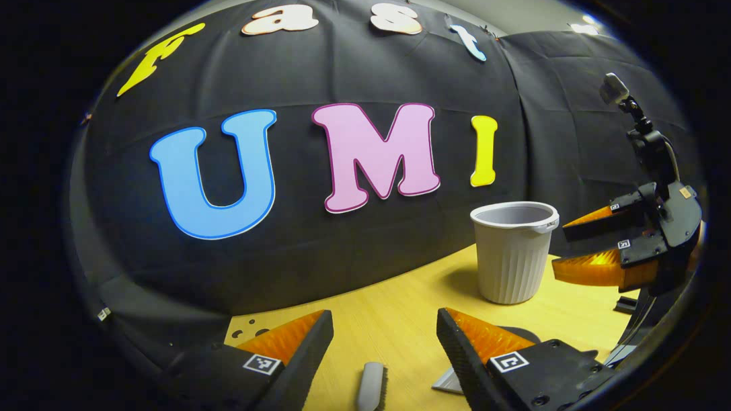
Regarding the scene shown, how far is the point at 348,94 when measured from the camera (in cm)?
43.2

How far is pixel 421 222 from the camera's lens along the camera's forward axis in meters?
0.613

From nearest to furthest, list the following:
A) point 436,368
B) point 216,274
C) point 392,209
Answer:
1. point 436,368
2. point 216,274
3. point 392,209

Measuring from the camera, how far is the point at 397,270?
61.9cm

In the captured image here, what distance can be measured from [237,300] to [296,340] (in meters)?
0.470

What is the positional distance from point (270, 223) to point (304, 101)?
11.82 inches

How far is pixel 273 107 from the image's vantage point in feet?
1.226

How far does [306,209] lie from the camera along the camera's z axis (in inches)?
18.13

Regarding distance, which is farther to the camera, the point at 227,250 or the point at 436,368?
the point at 227,250

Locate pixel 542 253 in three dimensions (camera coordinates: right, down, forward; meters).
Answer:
(0.370, 0.111, 0.336)

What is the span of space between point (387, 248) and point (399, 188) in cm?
18.9

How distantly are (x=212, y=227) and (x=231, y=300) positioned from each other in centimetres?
21.5

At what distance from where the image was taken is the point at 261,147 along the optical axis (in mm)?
387

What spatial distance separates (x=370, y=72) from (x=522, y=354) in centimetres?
59.1

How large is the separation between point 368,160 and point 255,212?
10.89 inches

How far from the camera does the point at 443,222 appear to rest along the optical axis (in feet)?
2.146

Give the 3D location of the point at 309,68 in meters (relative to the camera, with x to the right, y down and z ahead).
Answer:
(-0.133, -0.346, 0.378)

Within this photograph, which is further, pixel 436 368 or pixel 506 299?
pixel 506 299

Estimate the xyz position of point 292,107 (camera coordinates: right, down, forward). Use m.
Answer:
(-0.155, -0.229, 0.389)

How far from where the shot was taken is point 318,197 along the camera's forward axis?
0.466 meters

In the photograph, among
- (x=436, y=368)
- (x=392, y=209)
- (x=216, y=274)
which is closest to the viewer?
(x=436, y=368)

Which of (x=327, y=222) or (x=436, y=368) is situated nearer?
(x=436, y=368)

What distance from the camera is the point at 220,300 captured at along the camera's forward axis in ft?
1.323
